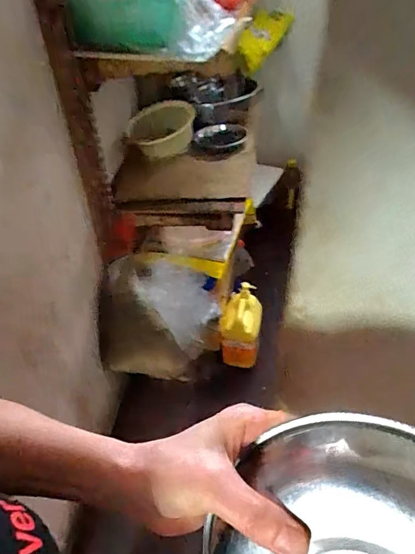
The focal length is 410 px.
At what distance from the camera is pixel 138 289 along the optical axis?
1193 mm

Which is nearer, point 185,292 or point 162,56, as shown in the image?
point 162,56

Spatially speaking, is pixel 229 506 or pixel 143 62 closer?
pixel 229 506

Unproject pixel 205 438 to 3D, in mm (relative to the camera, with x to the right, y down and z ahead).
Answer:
(-1, 97, 248)

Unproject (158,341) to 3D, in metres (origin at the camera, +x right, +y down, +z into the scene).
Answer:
(-0.152, 0.199, 1.272)

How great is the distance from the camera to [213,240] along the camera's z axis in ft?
4.438

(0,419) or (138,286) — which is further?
(138,286)

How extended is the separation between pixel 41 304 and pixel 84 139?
40.9 centimetres

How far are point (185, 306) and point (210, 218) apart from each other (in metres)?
0.272

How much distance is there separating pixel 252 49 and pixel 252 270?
37.22 inches

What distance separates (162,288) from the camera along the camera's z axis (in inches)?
46.60

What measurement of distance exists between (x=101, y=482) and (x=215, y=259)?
1048mm

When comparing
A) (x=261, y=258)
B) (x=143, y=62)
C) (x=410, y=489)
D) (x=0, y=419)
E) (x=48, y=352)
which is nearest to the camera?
(x=410, y=489)

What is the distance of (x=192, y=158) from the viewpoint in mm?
1282

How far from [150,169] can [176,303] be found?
0.415 metres

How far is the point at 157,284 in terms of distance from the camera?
1.188 metres

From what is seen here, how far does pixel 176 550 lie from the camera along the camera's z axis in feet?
3.409

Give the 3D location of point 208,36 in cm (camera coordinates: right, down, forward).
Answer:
(0.2, -49.7, 85.9)

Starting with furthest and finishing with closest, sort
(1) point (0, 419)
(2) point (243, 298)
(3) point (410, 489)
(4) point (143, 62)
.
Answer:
(2) point (243, 298) > (4) point (143, 62) > (1) point (0, 419) > (3) point (410, 489)

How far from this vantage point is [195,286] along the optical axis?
119.0cm

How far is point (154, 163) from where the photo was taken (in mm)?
1244

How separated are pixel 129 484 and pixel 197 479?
0.049 m

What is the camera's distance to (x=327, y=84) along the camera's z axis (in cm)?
24.3
